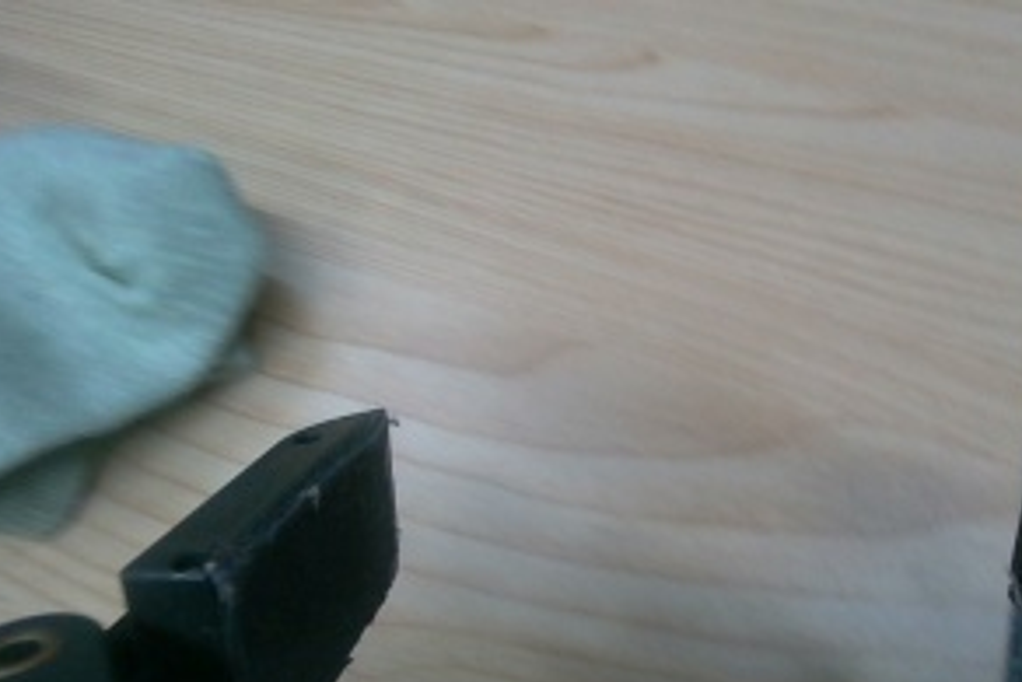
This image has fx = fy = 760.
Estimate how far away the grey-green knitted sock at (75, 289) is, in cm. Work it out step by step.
Actual span ≈ 7.1 cm
Opposite edges: (75, 131), (75, 505)
Span in pixels = 505 − 131 = 374 px
Depth = focal length × actual span ÷ span in pixels = 760 × 7.1 ÷ 374 = 14.4 cm
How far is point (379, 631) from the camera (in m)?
0.129
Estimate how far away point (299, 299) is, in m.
0.165
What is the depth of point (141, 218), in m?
0.137
